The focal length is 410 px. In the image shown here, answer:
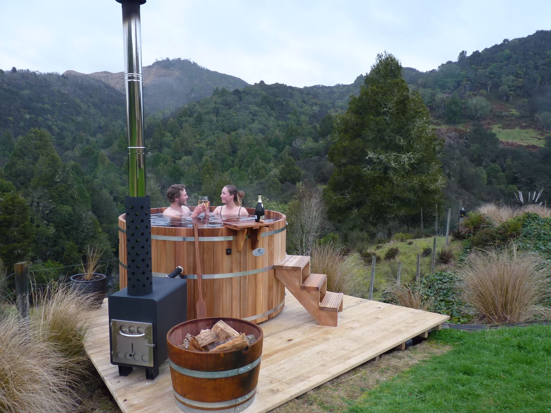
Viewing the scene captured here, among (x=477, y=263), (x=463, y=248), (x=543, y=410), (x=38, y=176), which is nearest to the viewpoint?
(x=543, y=410)

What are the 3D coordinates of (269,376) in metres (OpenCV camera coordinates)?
(-0.05, 1.29, 3.10)

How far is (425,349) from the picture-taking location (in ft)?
13.1

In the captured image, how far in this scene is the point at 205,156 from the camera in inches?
1303

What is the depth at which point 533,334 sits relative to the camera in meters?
3.93

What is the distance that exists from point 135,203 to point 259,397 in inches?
61.8

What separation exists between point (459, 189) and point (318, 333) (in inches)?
967

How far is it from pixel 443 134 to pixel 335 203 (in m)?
19.1

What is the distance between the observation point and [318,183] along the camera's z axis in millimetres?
27851

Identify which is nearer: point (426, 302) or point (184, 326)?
point (184, 326)

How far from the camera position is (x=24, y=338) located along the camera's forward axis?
294 centimetres

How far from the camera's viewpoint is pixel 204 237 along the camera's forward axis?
365 cm

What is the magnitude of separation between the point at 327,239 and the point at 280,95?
36.8 metres

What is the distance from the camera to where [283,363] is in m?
3.33

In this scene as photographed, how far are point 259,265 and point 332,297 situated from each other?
1.00m

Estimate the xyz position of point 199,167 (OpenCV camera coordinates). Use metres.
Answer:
(-5.83, -3.03, 31.68)

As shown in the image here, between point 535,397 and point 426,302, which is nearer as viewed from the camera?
point 535,397

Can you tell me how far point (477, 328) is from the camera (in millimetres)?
4325

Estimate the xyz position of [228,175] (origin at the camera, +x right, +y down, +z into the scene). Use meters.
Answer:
(-3.11, -2.06, 27.36)

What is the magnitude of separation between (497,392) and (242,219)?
3542 mm

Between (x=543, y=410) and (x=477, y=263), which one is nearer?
(x=543, y=410)

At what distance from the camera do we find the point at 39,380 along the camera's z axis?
2632 mm

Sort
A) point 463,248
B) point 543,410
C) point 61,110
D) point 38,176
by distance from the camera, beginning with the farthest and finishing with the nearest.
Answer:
point 61,110 → point 38,176 → point 463,248 → point 543,410
